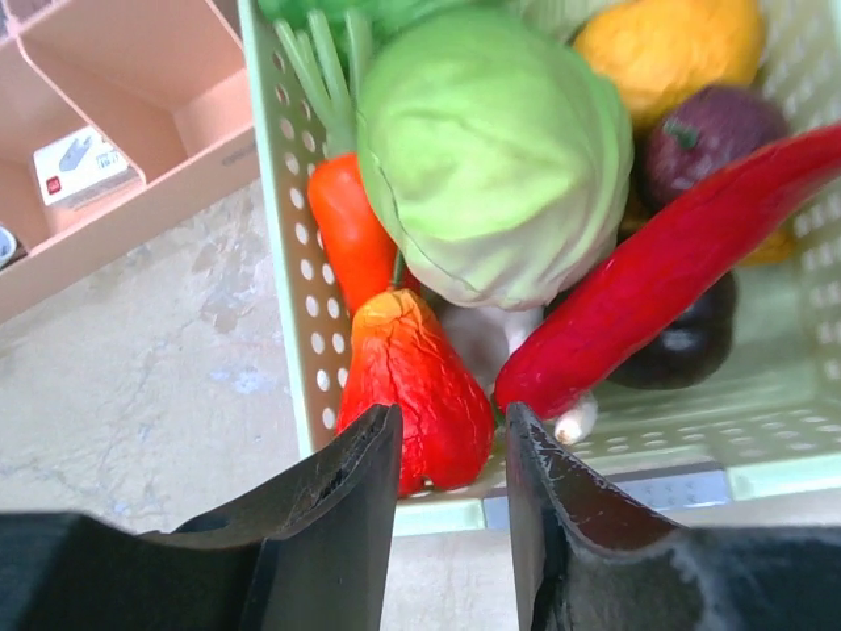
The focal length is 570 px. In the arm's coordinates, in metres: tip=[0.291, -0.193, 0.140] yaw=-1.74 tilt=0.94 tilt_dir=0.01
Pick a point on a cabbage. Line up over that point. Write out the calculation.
Cabbage: at (494, 128)
Going straight down, the gripper lands at: (526, 391)
Gap right in the picture ~ 0.012 m, after correcting for the viewing angle (in raw pixels, the point is left of the landing spot)
Gap up in the picture ~ 0.075 m
Picture right, in the arm's axes = (cos(yaw), sin(yaw)) = (cos(-1.74), sin(-1.74)) = (-0.168, -0.986)
Picture up, in the arm's axes = (-sin(yaw), cos(yaw)) = (0.986, -0.168)
Move = gap right * picture right + gap up * picture up = 0.012 * (-0.168, -0.986) + 0.075 * (0.986, -0.168) = (0.072, -0.024) m
Goal = tip + move = (0.291, -0.193) + (0.072, -0.024) = (0.363, -0.217) m
Distance to move = sqrt(0.072**2 + (-0.024)**2) = 0.076 m
Already lined up (within 0.02 m)? 0.076 >= 0.02, so no
